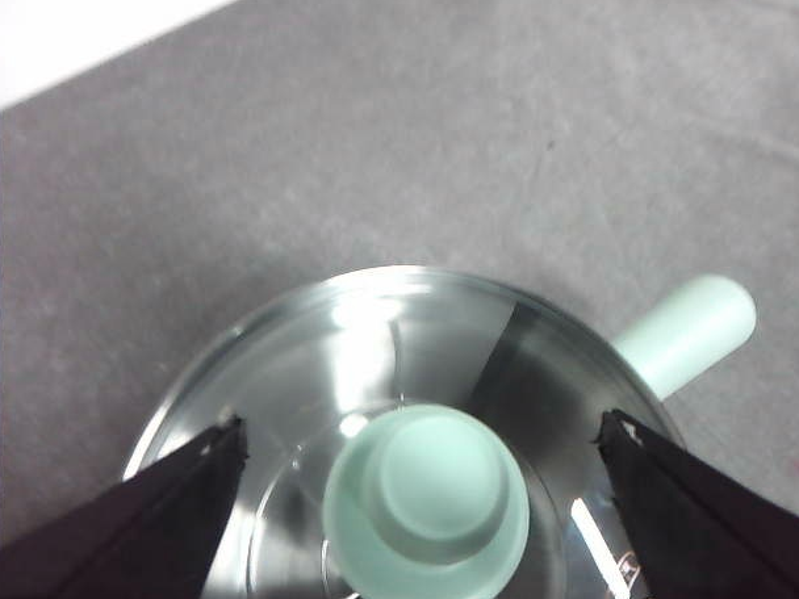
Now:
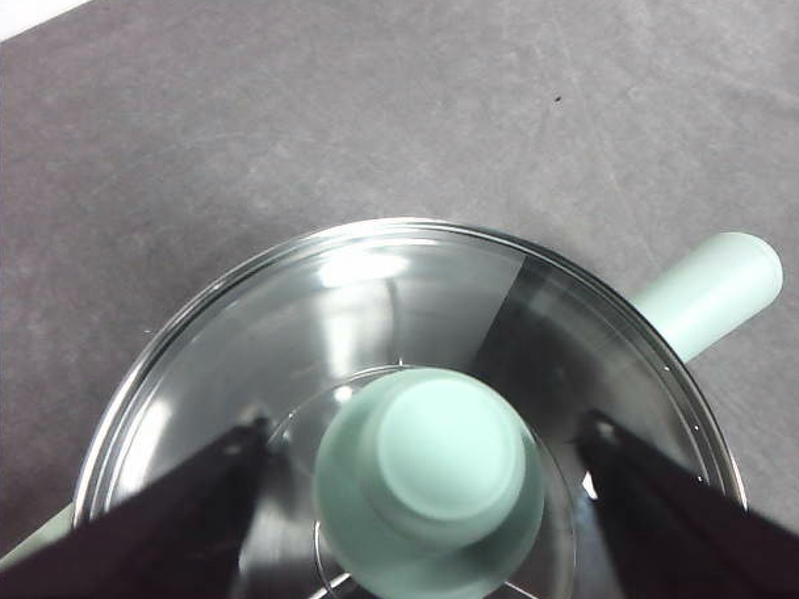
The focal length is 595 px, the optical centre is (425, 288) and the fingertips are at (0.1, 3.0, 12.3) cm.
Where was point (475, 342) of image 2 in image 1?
[471, 378]
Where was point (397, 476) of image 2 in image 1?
[399, 502]
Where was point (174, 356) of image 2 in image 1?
[197, 394]
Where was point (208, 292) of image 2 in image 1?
[229, 336]
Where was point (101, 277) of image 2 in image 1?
[120, 316]
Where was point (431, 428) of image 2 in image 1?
[429, 460]
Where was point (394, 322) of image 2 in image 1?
[396, 360]
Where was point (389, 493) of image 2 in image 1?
[392, 518]
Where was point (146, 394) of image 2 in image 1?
[174, 430]
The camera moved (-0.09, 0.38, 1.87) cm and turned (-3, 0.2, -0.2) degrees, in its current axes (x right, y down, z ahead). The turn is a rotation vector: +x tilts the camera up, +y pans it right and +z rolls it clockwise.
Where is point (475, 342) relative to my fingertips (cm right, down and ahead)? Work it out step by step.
In image 1: (471, 378)
Lens distortion: small
Corrected for the turn = (471, 378) rotated by (3, -0.2, 0.2) degrees = (468, 346)
Disparity in x = 468 − 475 = -7 px, too small to triangulate
Depth ≈ 18.3 cm
Right of the camera = (x − centre x) × depth ÷ focal length = (475 − 425) × 18.3 ÷ 595 = 1.5 cm
Down from the camera = (y − centre y) × depth ÷ focal length = (342 − 288) × 18.3 ÷ 595 = 1.7 cm
Offset = (right, down, depth) − fingertips = (1.5, 1.7, 18.3) − (0.1, 3.0, 12.3) = (1.4, -1.3, 6.0) cm
Is that point where the fingertips would close? no
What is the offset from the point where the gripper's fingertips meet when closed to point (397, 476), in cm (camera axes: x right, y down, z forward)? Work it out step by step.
In image 1: (399, 502)
Lens distortion: small, but there's too little parallax to triangulate reliably
Depth ≈ 10.7 cm
Right of the camera = (x − centre x) × depth ÷ focal length = (397 − 425) × 10.7 ÷ 595 = -0.5 cm
Down from the camera = (y − centre y) × depth ÷ focal length = (476 − 288) × 10.7 ÷ 595 = 3.4 cm
Offset = (right, down, depth) − fingertips = (-0.5, 3.4, 10.7) − (0.1, 3.0, 12.3) = (-0.6, 0.4, -1.6) cm
Is that point where the fingertips would close? yes
